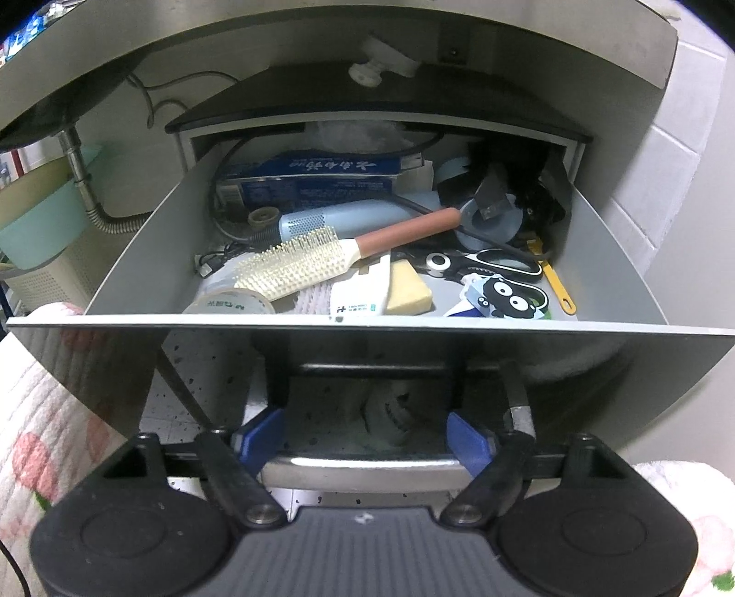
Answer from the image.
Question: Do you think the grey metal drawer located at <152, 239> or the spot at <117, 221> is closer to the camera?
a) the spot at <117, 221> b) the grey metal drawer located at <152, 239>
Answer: b

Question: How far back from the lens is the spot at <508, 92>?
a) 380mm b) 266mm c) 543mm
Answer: a

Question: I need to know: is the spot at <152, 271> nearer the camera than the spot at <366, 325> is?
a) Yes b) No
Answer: b

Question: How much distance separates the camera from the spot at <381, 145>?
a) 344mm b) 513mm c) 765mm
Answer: a

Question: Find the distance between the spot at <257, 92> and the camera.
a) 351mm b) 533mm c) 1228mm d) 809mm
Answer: a

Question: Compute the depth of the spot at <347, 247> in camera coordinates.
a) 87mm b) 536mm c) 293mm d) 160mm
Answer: c

